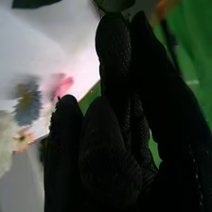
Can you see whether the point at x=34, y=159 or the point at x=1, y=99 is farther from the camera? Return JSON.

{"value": "point at x=34, y=159"}

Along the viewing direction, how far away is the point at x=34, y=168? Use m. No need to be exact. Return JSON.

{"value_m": 2.5}

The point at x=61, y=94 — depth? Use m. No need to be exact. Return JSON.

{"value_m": 0.2}

